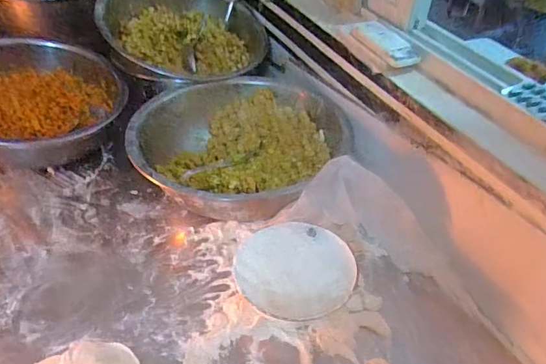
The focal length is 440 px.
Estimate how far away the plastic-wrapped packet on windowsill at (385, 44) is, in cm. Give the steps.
Edges: (360, 23), (414, 65)
Real size ≈ 11.6 cm
Apparent size = √((414 − 360)² + (65 − 23)²) = 68 px
Distance from the camera = focal length × real size / apparent size = 440 × 11.6 / 68 = 75.1 cm
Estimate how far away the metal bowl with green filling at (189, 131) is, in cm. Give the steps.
Edges: (130, 161), (351, 127)
Real size ≈ 41.6 cm
Apparent size = √((351 − 130)² + (161 − 127)²) = 224 px
Distance from the camera = focal length × real size / apparent size = 440 × 41.6 / 224 = 81.7 cm
